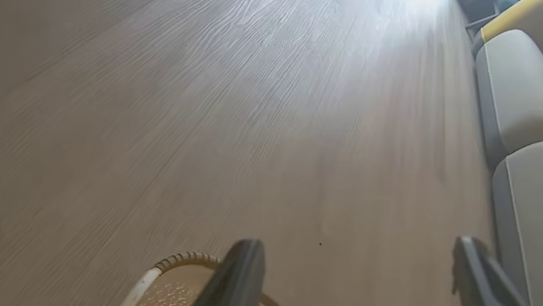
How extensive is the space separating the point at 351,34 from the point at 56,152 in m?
1.081

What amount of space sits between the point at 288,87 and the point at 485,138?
132.3cm

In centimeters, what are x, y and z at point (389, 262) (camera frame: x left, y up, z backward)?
(-25.5, -24.0, -100.4)

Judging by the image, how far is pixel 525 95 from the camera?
197.1 centimetres

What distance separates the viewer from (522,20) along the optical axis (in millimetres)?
2630

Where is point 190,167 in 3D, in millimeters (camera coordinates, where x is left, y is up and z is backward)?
(121, -23, -763)

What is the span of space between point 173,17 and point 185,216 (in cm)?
40.2

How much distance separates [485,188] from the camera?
5.613 feet

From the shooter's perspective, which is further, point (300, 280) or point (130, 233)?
point (300, 280)

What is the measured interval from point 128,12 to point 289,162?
36.8cm

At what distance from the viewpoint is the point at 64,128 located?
65.6 centimetres

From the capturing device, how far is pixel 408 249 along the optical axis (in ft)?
3.557

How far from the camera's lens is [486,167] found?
6.070ft

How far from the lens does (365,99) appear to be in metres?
1.338

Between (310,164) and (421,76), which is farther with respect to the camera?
(421,76)

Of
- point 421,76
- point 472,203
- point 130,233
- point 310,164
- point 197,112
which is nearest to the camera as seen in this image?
point 130,233

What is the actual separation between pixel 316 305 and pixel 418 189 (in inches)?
24.86

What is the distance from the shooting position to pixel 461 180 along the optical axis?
156.5 centimetres

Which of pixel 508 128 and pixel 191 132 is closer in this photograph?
pixel 191 132

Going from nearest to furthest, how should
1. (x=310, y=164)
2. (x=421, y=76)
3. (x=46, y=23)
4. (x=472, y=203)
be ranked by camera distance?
1. (x=46, y=23)
2. (x=310, y=164)
3. (x=472, y=203)
4. (x=421, y=76)

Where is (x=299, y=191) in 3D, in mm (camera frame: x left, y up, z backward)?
(-52, -73, -915)

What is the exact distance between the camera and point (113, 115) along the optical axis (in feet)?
2.356

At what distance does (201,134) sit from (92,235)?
26.7cm
